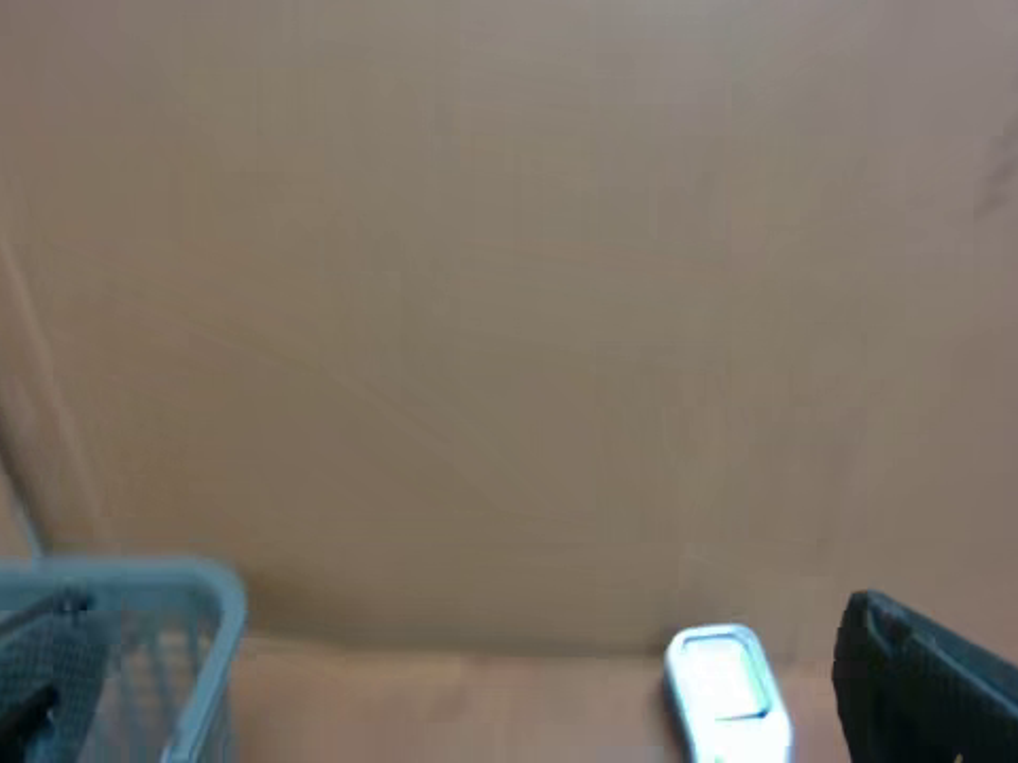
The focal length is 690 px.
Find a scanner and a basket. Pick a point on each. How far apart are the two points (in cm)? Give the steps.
Scanner: at (722, 689), depth ≈ 66.9 cm
Basket: at (155, 634), depth ≈ 55.4 cm
Gap across the image ≈ 51.1 cm
Depth gap = 66.9 - 55.4 = 11.5 cm
Total distance = √(gap across the image² + depth gap²) = √(51.1² + 11.5²) = 52.4 cm
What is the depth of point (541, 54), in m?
0.522
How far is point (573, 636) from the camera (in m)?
0.799
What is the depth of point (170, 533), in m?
0.789
